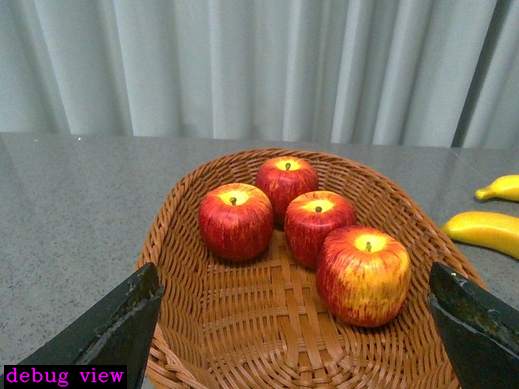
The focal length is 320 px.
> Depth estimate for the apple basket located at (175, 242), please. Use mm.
272
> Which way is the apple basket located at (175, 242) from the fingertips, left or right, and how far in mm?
left 79
